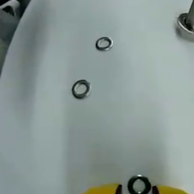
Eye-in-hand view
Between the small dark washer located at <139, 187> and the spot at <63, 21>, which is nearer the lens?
the small dark washer located at <139, 187>
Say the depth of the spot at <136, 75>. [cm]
~14.5 cm
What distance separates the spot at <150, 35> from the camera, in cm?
~15.9 cm
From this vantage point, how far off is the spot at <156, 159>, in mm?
~114 mm
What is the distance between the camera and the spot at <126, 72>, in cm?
~14.8 cm
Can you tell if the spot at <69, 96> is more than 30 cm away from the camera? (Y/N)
N
